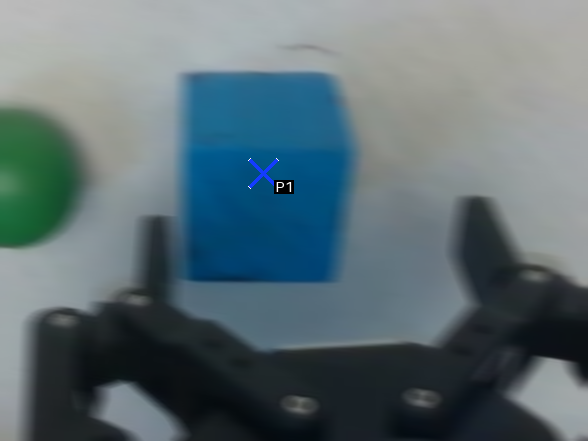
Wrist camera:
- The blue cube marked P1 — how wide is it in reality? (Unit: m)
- 0.049 metres wide.
